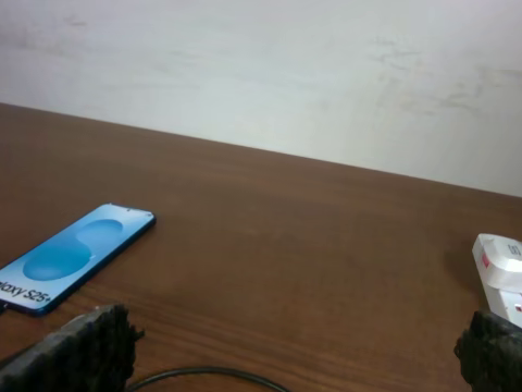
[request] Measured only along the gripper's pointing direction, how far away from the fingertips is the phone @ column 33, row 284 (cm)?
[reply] 17.1 centimeters
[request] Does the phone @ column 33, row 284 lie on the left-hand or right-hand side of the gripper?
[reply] Left
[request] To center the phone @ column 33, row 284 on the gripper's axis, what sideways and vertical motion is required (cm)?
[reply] Left by 23.5 centimeters; down by 12.6 centimeters
